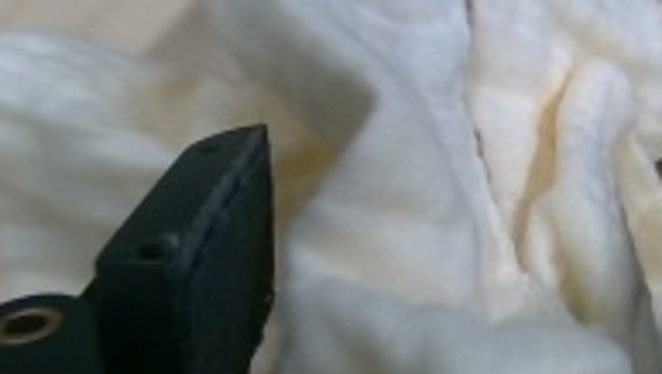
<question>What's the depth to the cloth at (481, 135)? No need to be exact.</question>
<answer>91mm.</answer>
<question>Is the surface at (245, 269) less than 50mm out from the lens?</question>
<answer>No.</answer>
<question>Which of the surface at (104, 197) and the surface at (540, 248) is the camera farther from?</question>
<answer>The surface at (104, 197).</answer>
